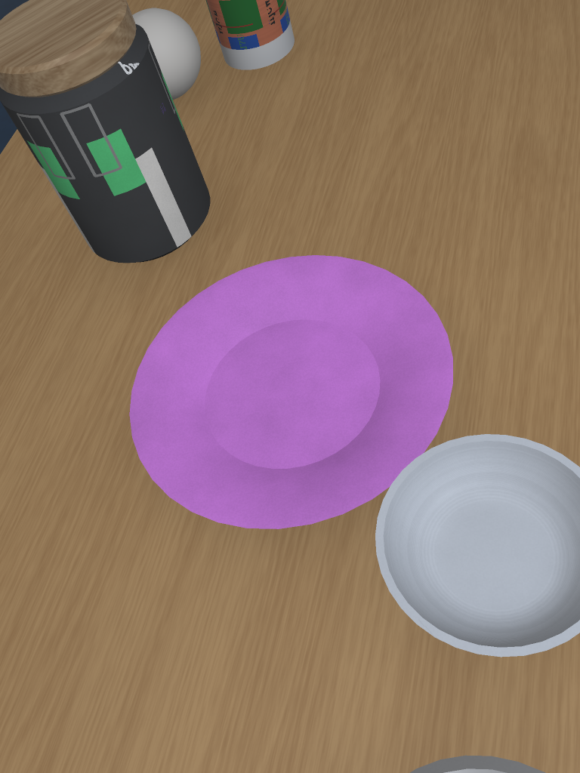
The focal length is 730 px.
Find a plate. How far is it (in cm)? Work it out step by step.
Location: (291, 392)
Endpoints: (134, 444), (448, 339)
Size in pixels = √((448 − 134)² + (444 − 339)²) = 331 px
Physical size ≈ 14.5 cm
Distance from the camera = focal length × physical size / size in pixels = 730 × 14.5 / 331 = 32.0 cm
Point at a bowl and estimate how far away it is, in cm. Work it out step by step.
Location: (485, 544)
Endpoints: (477, 435), (477, 654)
Size in pixels = 654 − 435 = 219 px
Physical size ≈ 8.2 cm
Distance from the camera = focal length × physical size / size in pixels = 730 × 8.2 / 219 = 27.3 cm
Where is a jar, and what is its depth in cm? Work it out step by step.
Location: (102, 125)
Endpoints: (32, 153), (171, 98)
Size in pixels = √((171 − 32)² + (153 − 98)²) = 149 px
Physical size ≈ 7.4 cm
Distance from the camera = focal length × physical size / size in pixels = 730 × 7.4 / 149 = 36.3 cm
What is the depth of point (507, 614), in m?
0.259
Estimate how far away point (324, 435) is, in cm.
31.8
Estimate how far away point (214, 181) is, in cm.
44.1
